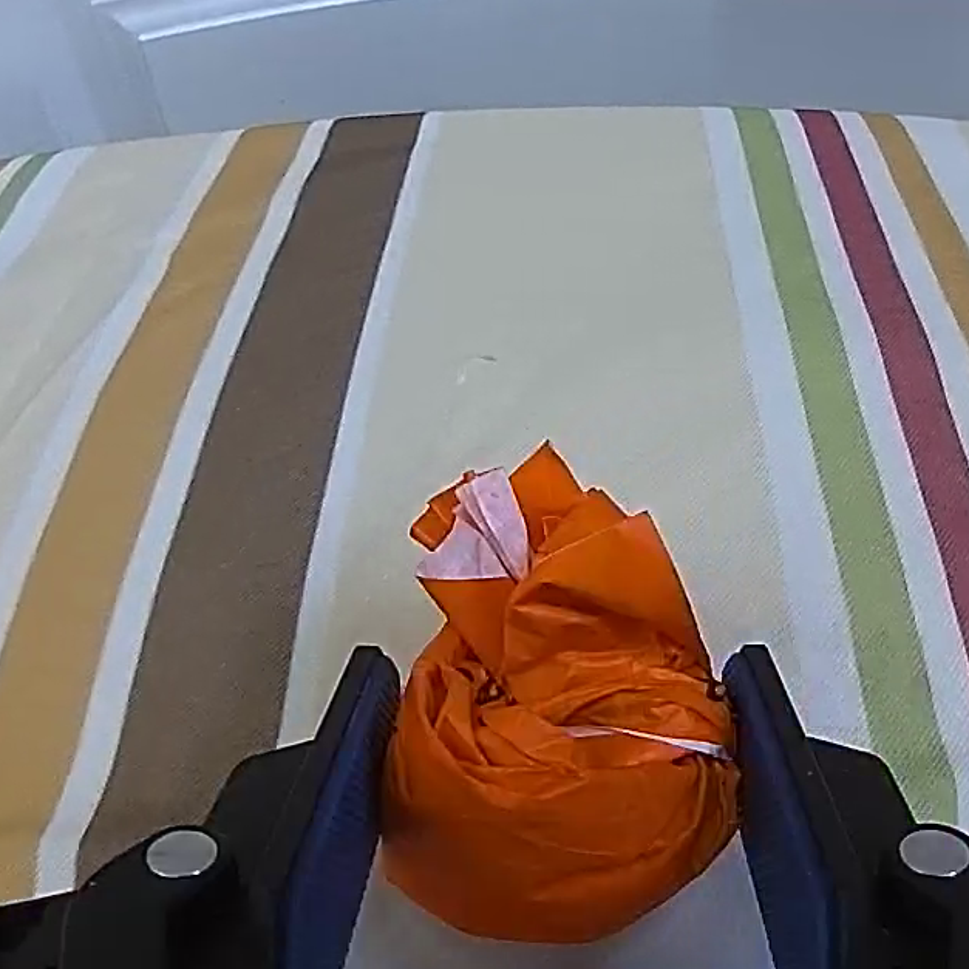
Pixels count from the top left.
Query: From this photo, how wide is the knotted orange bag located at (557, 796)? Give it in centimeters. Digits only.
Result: 3.5
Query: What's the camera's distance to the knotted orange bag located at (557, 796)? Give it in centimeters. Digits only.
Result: 8.8
